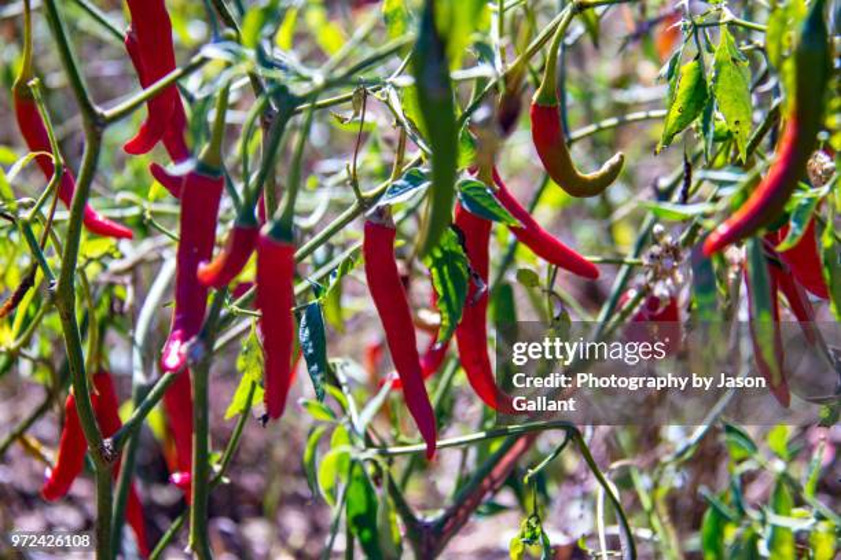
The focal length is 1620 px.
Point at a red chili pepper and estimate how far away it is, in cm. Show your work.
Location: (399, 324)
Opposite edges: (368, 220), (432, 456)
Size in pixels = sqrt((432 - 368)^2 + (456 - 220)^2) = 245 px
Real size: about 9.4 cm
Depth = focal length * real size / size in pixels = 1620 * 9.4 / 245 = 62.2 cm
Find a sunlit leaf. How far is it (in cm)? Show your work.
Location: (733, 89)
Opposite edges: (723, 26), (744, 159)
Size in pixels = sqrt((744 - 723)^2 + (159 - 26)^2) = 135 px
Real size: about 5.2 cm
Depth = focal length * real size / size in pixels = 1620 * 5.2 / 135 = 62.4 cm
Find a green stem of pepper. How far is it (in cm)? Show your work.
Location: (216, 133)
Opposite edges: (209, 169), (227, 83)
Size in pixels = sqrt((227 - 209)^2 + (169 - 83)^2) = 88 px
Real size: about 3.1 cm
Depth = focal length * real size / size in pixels = 1620 * 3.1 / 88 = 57.1 cm
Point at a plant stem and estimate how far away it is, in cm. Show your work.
Location: (151, 91)
Opposite edges: (102, 120), (206, 58)
Size in pixels = sqrt((206 - 102)^2 + (120 - 58)^2) = 121 px
Real size: about 4.2 cm
Depth = focal length * real size / size in pixels = 1620 * 4.2 / 121 = 56.2 cm
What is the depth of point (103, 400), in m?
0.73
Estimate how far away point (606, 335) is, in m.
0.82
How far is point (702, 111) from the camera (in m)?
0.64
